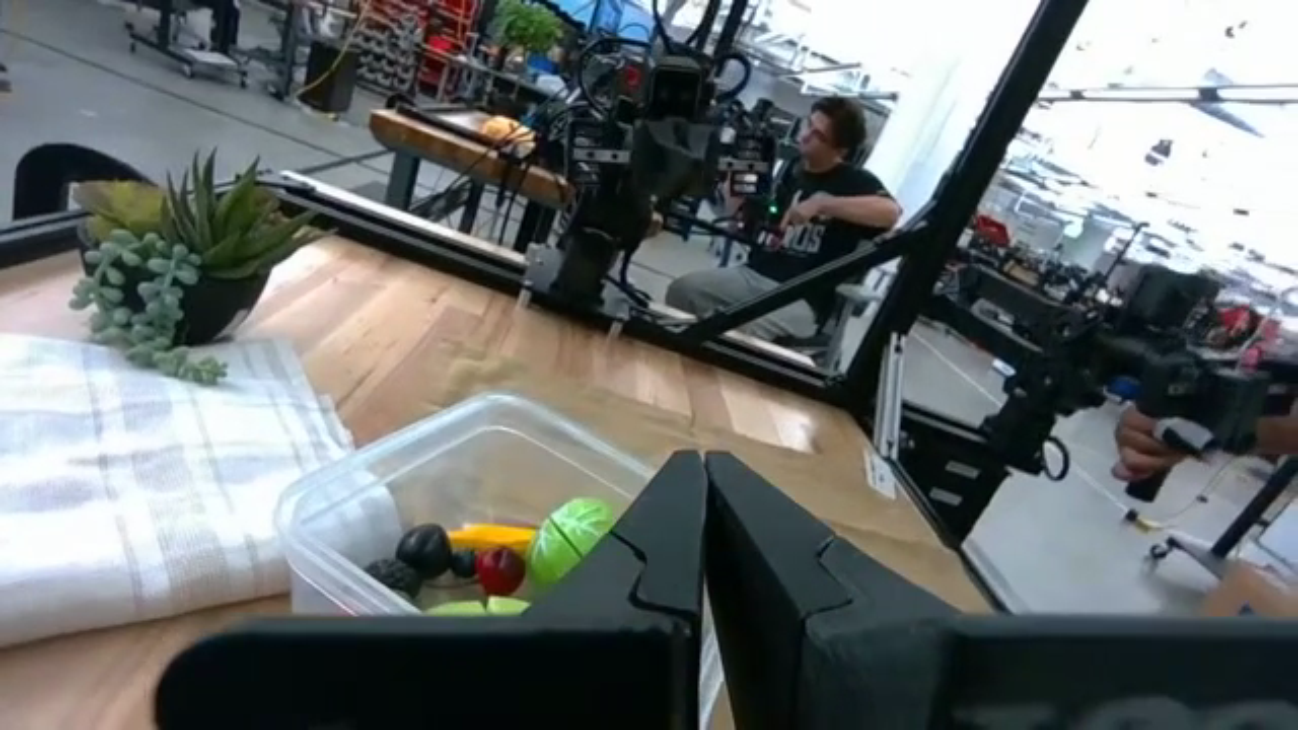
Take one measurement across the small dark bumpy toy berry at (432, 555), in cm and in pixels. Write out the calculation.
Real size ≈ 2.5 cm
Opposite edges: (409, 531), (446, 569)
Apparent size = √((446 − 409)² + (569 − 531)²) = 53 px
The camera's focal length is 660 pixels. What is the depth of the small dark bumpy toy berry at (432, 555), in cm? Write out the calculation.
Distance from the camera = focal length × real size ÷ apparent size = 660 × 2.5 ÷ 53 = 31.1 cm
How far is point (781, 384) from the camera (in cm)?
80.3
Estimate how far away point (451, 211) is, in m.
2.25
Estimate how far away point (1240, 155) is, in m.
3.86
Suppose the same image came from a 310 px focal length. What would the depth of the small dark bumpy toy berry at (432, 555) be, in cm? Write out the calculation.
Distance from the camera = focal length × real size ÷ apparent size = 310 × 2.5 ÷ 53 = 14.6 cm
